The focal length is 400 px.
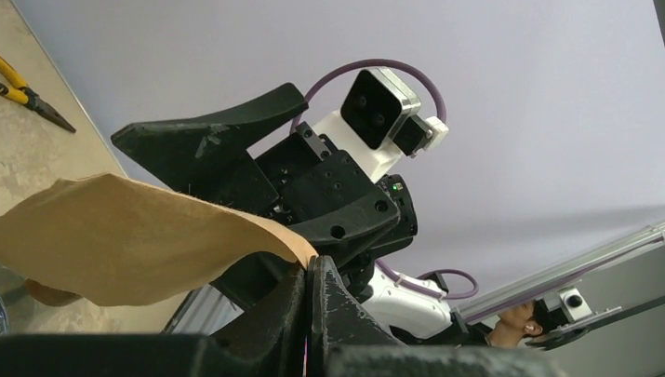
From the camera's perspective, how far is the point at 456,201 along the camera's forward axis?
0.759 metres

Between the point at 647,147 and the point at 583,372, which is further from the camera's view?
the point at 583,372

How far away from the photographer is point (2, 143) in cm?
50.2

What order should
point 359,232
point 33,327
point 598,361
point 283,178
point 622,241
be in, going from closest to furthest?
point 359,232 → point 283,178 → point 33,327 → point 622,241 → point 598,361

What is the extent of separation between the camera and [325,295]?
101mm

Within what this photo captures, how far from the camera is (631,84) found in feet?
2.252

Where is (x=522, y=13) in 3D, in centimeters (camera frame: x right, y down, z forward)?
(31.7, -29.2, 66.4)

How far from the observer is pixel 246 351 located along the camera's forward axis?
0.068m

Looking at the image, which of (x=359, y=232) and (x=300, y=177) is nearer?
(x=359, y=232)

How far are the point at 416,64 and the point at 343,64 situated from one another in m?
0.126

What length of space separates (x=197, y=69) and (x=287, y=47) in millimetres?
165

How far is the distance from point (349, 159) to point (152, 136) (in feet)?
0.398

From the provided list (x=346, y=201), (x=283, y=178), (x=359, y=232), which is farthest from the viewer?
(x=283, y=178)

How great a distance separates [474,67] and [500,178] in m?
0.209

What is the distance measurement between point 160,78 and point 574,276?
86.3cm

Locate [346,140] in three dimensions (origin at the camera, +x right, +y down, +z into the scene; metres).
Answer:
(0.010, -0.034, 0.283)

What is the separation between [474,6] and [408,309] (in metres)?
0.512

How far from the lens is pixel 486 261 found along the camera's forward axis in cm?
79.1

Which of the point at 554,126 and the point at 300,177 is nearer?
the point at 300,177

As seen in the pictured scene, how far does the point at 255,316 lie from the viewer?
0.288 ft

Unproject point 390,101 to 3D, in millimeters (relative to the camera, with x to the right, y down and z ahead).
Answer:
(37, -55, 257)

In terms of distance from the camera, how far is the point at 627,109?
0.699 metres

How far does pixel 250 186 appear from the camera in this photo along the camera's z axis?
254 mm
